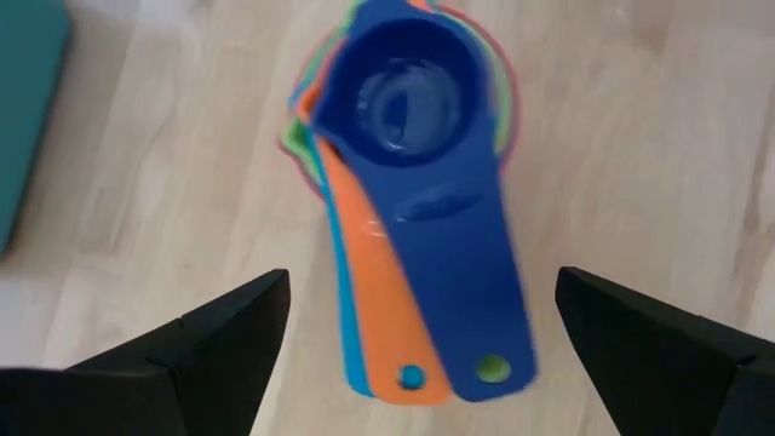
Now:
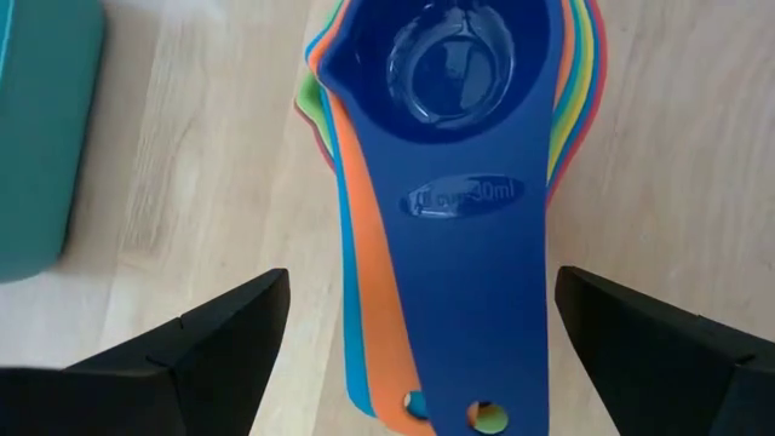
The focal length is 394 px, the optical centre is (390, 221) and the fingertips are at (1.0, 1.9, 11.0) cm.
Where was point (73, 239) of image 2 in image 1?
[20, 238]
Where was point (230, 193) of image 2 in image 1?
[198, 199]
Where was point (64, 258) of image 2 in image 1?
[10, 256]
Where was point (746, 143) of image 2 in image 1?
[622, 176]
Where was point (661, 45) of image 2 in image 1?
[564, 101]
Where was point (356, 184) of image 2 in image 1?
[350, 209]
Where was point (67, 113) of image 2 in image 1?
[26, 112]
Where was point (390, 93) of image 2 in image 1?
[362, 127]
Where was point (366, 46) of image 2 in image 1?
[343, 95]
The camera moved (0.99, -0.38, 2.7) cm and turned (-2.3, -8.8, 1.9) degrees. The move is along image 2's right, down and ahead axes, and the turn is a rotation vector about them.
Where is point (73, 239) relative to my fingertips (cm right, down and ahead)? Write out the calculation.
Match in image 1: (20, 238)
Lens distortion: small
Corrected for the turn = (20, 238) rotated by (2.3, 8.8, -1.9) degrees = (121, 231)
Shift in x = 121 − 73 = 48 px
Pixels from centre = 121 − 390 = -269 px
Depth = (focal length × move right − pixels from centre × move ahead) / shift = (394 × 0.99 − (-269) × 2.7) / 48 = (390.06 − (-726.3)) / 48 = 1116.36 / 48 = 23.3 cm
Right of the camera ≈ -19.1 cm
Down from the camera ≈ 1.0 cm
Offset = (right, down, depth) − fingertips = (-19.1, 1.0, 23.3) − (1.0, 1.9, 11.0) = (-20.1, -0.9, 12.3) cm
Would the fingertips close on that exact spot? no
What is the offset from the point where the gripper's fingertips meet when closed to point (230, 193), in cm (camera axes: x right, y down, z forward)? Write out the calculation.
Match in image 1: (198, 199)
Lens distortion: small
Corrected for the turn = (198, 199) rotated by (2.3, 8.8, -1.9) degrees = (267, 190)
Shift in x = 267 − 230 = 37 px
Pixels from centre = 267 − 390 = -123 px
Depth = (focal length × move right − pixels from centre × move ahead) / shift = (394 × 0.99 − (-123) × 2.7) / 37 = (390.06 − (-332.1)) / 37 = 722.16 / 37 = 19.5 cm
Right of the camera = (x − centre x) × depth / focal length = (230 − 390) × 19.5 / 394 = -7.9 cm
Down from the camera = (y − centre y) × depth / focal length = (193 − 221) × 19.5 / 394 = -1.4 cm
Offset = (right, down, depth) − fingertips = (-7.9, -1.4, 19.5) − (1.0, 1.9, 11.0) = (-8.9, -3.3, 8.5) cm
Would the fingertips close on that exact spot? no
